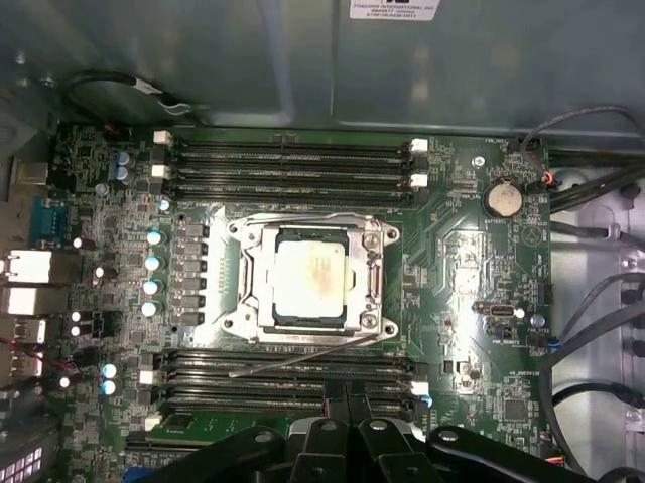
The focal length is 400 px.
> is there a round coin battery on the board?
yes, there is
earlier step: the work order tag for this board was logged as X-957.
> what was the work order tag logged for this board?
the work order tag was X-957.
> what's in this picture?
a black gripper is reaching over a green computer motherboard with a cpu in its socket, inside a metal case.
> Which of these two is further from the camera: the spot at pixel x=405, y=437, the green circuit board located at x=473, y=262? Use a full sentence.
In terms of distance to the camera, between the spot at pixel x=405, y=437 and the green circuit board located at x=473, y=262 the larger belongs to the green circuit board located at x=473, y=262.
> What's the as-the-crow-flies distance from the spot at pixel x=604, y=286 to the green circuit board located at x=473, y=262? Use a full sentence.
The straight-line distance between the spot at pixel x=604, y=286 and the green circuit board located at x=473, y=262 is 6.7 cm.
> Straight-line distance, the thin silver metal cpu cover located at x=365, y=290 to the spot at pixel x=497, y=215? Use a full sentence.
In the real scene, the thin silver metal cpu cover located at x=365, y=290 and the spot at pixel x=497, y=215 are separated by 9.1 cm, point to point.
> distance camera the spot at pixel x=178, y=112
Tell me briefly.
The depth of the spot at pixel x=178, y=112 is 22.7 cm.
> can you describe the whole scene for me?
a green motherboard sits inside a grey metal case, with a square cpu in a silver socket frame in the middle and long black memory slots on two sides of it. black cables run along the right side and metal ports line the left. a black gripper comes in from the bottom edge.
